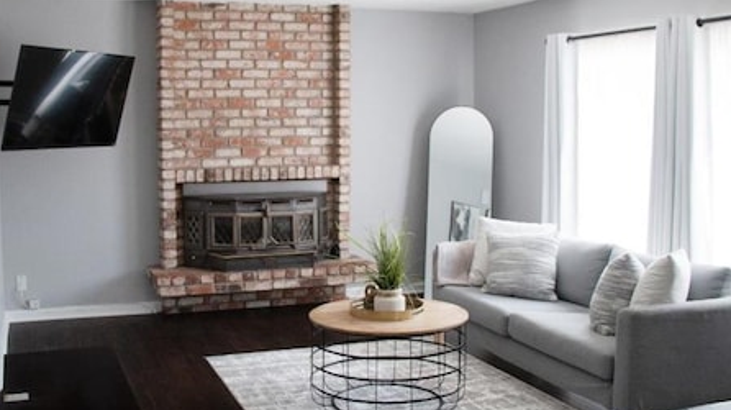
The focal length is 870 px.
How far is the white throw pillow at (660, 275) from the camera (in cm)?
427.3
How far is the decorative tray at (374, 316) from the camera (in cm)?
455.5
